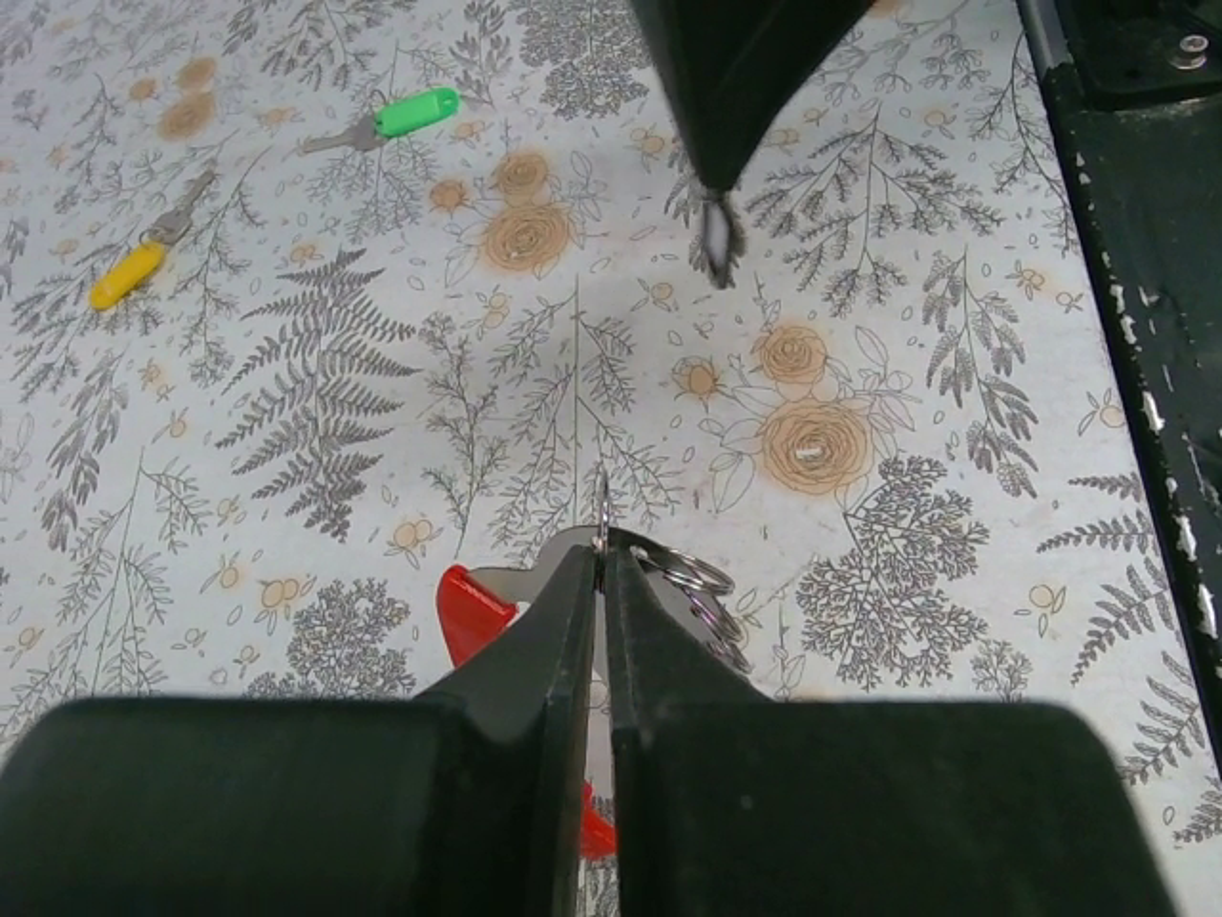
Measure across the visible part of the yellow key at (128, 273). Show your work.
Physical size ≈ 4.9 cm
Edge pixels: (92, 306), (162, 244)
Size in the image = sqrt((162 - 92)^2 + (306 - 244)^2) = 94 px
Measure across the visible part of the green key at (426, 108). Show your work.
Physical size ≈ 4.9 cm
Edge pixels: (375, 127), (459, 96)
Size in the image = sqrt((459 - 375)^2 + (127 - 96)^2) = 90 px
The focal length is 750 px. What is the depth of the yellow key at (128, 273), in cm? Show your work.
Distance = focal length * physical size / size in the image = 750 * 4.9 / 94 = 39.1 cm
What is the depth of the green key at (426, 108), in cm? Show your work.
Distance = focal length * physical size / size in the image = 750 * 4.9 / 90 = 40.8 cm
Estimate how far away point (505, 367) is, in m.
0.322
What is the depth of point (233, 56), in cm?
46.7
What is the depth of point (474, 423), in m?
0.313
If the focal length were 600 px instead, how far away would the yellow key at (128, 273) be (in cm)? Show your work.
Distance = focal length * physical size / size in the image = 600 * 4.9 / 94 = 31.3 cm
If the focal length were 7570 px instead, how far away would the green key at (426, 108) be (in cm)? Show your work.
Distance = focal length * physical size / size in the image = 7570 * 4.9 / 90 = 412.1 cm
